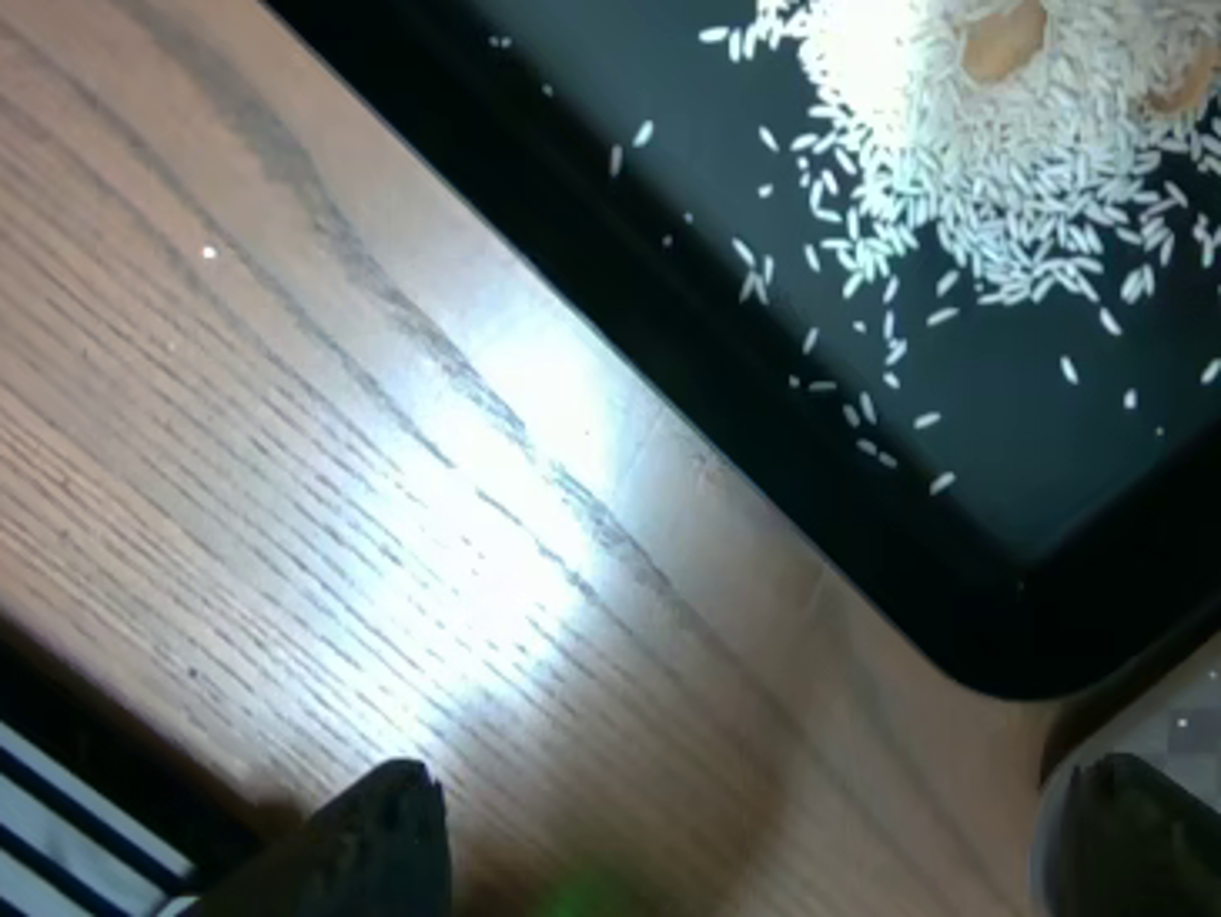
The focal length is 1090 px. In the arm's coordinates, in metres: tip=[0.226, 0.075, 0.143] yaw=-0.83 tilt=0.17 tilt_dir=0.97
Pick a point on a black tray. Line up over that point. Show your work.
Black tray: pixel (1108, 533)
Going straight down, the gripper lands at: (772, 389)
Error right in the image ≈ 0.076 m
Error up in the image ≈ -0.031 m
Image right, in the arm's axes = (cos(yaw), sin(yaw)) = (cos(-0.83), sin(-0.83)) = (0.675, -0.738)
Image up, in the arm's axes = (-sin(yaw), cos(yaw)) = (0.738, 0.675)
Move = error right · image right + error up · image up = 0.076 · (0.675, -0.738) + (-0.031) · (0.738, 0.675) = (0.028, -0.077) m
Goal = tip + move = (0.226, 0.075) + (0.028, -0.077) = (0.254, -0.002) m
Distance to move = √(0.028² + (-0.077)²) = 0.082 m
Lined up already (within 0.02 m)? 0.082 ≥ 0.02, so no
